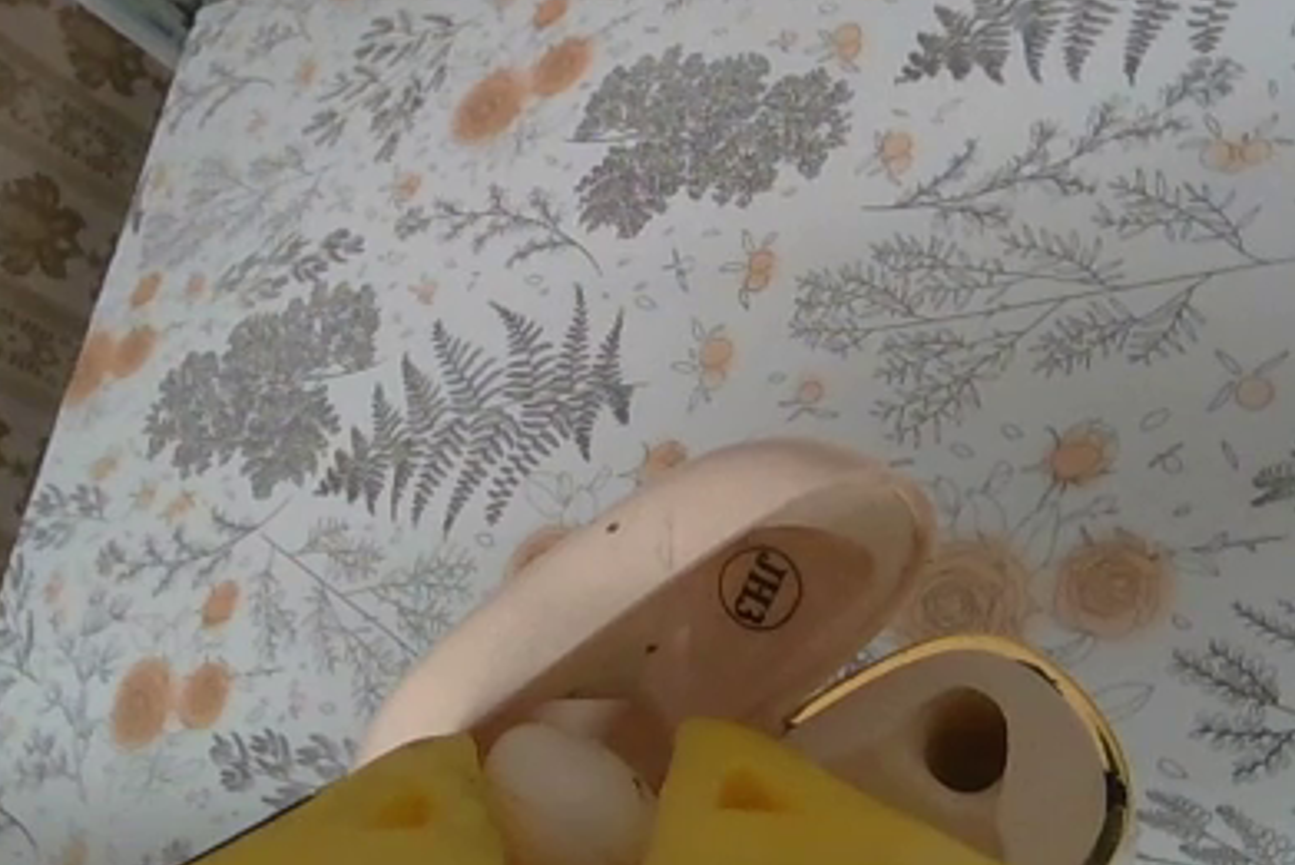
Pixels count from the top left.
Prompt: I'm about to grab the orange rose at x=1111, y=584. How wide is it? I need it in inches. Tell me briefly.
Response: roughly 1.1 in

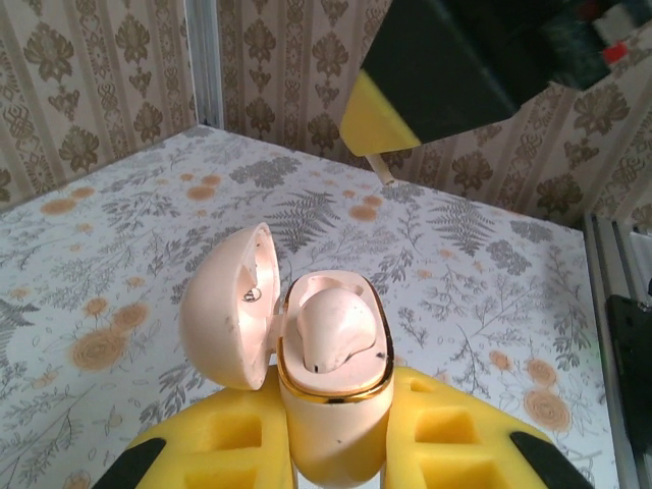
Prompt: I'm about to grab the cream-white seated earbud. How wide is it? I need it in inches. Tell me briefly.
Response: roughly 0.6 in

